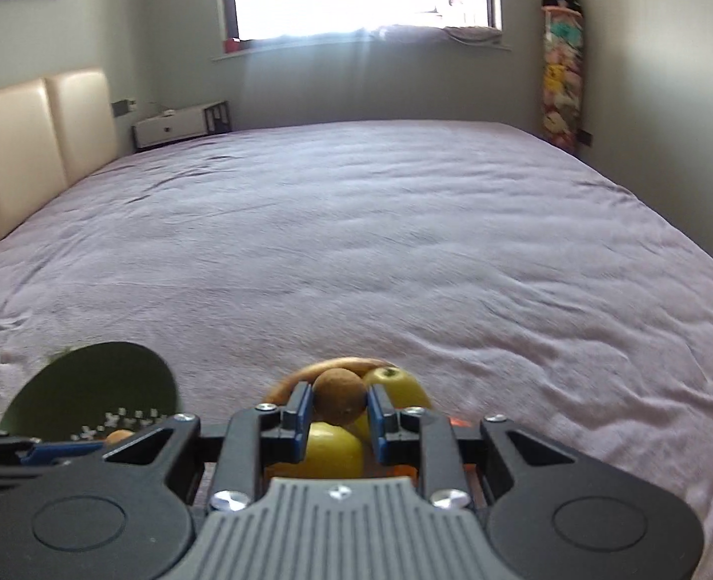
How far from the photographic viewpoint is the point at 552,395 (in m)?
0.309

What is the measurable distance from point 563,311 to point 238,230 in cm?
53.9

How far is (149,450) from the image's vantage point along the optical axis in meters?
0.072

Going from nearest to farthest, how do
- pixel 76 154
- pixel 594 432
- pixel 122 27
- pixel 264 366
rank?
pixel 594 432 → pixel 264 366 → pixel 76 154 → pixel 122 27

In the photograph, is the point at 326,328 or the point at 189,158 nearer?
the point at 326,328

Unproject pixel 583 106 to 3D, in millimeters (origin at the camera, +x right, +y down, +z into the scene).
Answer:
(1456, -1182, 1866)

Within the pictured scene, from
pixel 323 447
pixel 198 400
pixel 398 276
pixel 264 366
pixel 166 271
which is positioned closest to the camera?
pixel 323 447

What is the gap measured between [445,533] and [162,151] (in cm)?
175.5

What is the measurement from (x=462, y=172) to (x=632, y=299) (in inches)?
21.42

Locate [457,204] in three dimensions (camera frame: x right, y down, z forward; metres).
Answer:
(0.192, -0.161, 0.682)

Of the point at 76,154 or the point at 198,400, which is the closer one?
the point at 198,400

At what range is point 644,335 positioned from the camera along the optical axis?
1.178 ft

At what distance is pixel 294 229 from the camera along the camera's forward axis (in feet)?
2.063

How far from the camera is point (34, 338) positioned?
41.1 centimetres

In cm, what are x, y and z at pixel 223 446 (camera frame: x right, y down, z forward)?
(-2.9, 3.4, 7.4)

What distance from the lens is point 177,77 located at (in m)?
1.914

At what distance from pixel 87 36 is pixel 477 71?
87.59 inches

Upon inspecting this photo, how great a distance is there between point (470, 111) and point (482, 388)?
220.6cm

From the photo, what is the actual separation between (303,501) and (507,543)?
34 millimetres

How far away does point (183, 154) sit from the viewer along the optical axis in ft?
4.290

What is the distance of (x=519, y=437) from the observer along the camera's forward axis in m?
0.080

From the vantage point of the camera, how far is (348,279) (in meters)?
0.488
